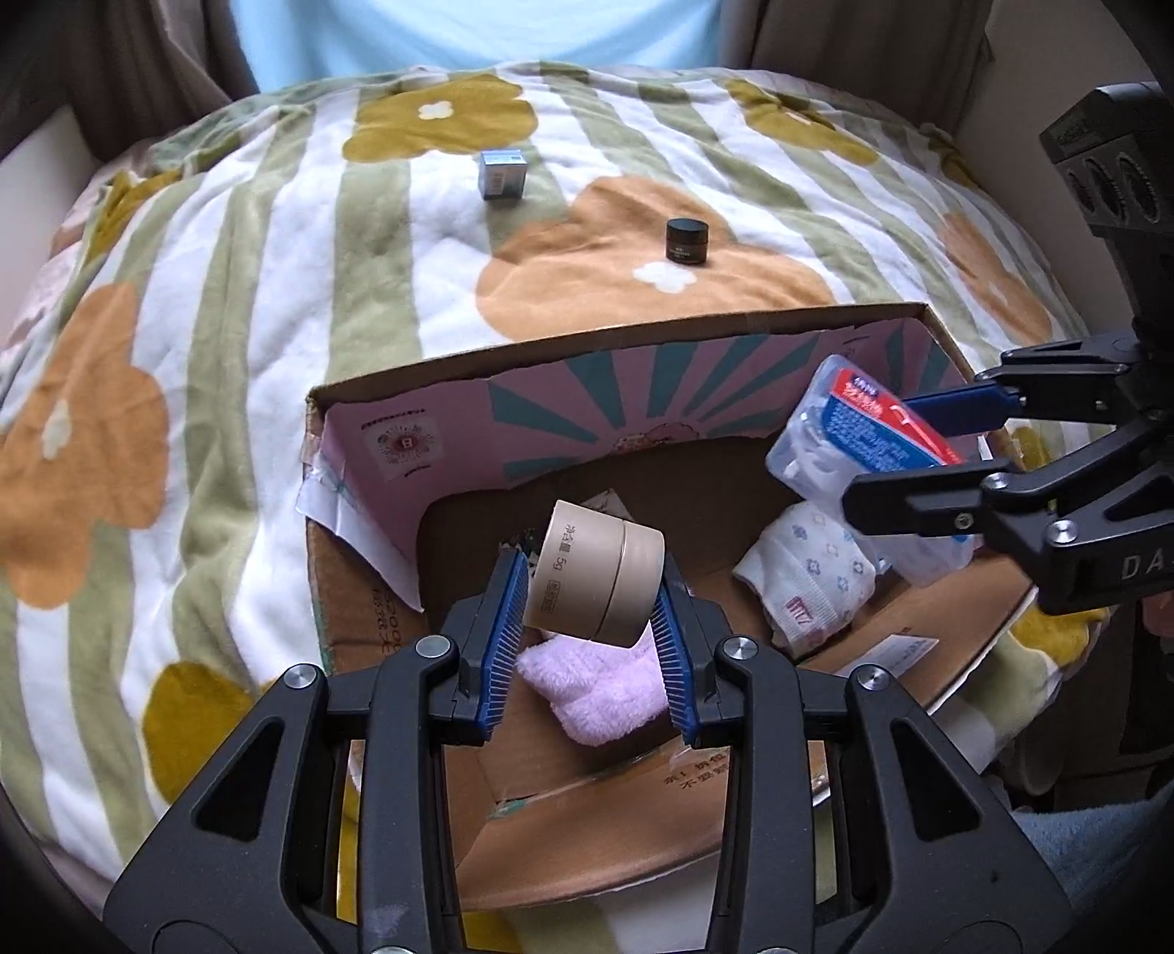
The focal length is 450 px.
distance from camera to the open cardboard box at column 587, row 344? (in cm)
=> The camera is separated from the open cardboard box at column 587, row 344 by 16.0 centimeters.
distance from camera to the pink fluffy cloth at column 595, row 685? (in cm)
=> The camera is separated from the pink fluffy cloth at column 595, row 685 by 16.1 centimeters.
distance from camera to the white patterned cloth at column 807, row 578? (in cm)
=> The camera is separated from the white patterned cloth at column 807, row 578 by 19.3 centimeters.
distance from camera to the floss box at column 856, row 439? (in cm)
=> The camera is separated from the floss box at column 856, row 439 by 12.0 centimeters.
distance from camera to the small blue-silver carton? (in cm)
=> The camera is separated from the small blue-silver carton by 34.0 centimeters.
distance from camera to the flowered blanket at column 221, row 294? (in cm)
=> The camera is separated from the flowered blanket by 25.9 centimeters.
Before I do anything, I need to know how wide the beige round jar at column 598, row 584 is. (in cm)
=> For the beige round jar at column 598, row 584, the width is 2.9 centimeters.
